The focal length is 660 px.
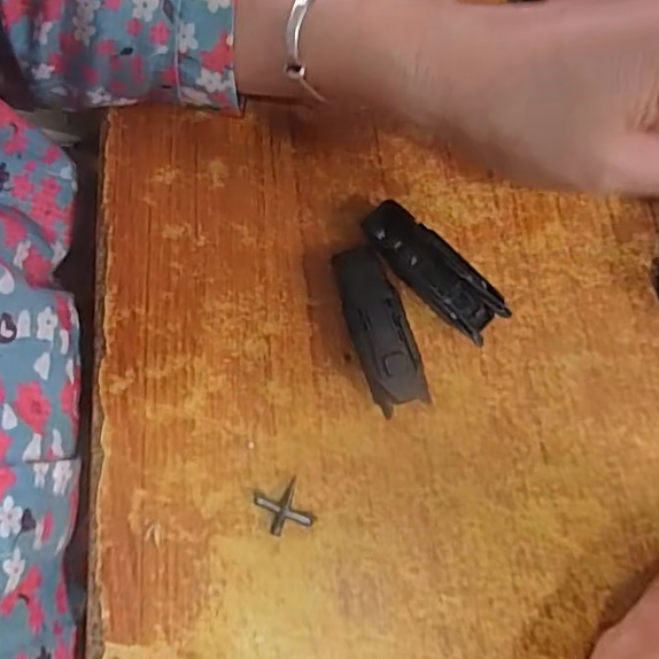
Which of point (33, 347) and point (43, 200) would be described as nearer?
point (33, 347)

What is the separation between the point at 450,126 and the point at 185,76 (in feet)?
0.361

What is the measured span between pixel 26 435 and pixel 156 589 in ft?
0.254

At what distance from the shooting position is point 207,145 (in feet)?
0.957

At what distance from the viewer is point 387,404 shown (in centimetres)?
27.1

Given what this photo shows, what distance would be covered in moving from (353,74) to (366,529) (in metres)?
0.170

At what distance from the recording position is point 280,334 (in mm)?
280

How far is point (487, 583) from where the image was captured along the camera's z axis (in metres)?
0.269

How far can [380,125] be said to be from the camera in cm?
29.3

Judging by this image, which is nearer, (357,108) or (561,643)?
(561,643)

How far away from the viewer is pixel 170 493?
0.270m

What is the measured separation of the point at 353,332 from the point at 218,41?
0.411ft

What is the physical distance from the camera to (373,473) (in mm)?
273

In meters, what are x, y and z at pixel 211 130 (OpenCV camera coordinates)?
(-0.055, -0.094, 0.293)

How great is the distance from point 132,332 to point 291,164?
0.100m

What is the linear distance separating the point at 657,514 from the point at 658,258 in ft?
0.332

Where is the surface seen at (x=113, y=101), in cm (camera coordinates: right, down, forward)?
(-9.8, -10.3, 27.8)

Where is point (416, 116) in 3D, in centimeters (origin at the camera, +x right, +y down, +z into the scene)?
(3.0, -7.6, 22.4)

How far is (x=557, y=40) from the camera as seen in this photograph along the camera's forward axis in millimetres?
194

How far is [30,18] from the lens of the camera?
0.241m
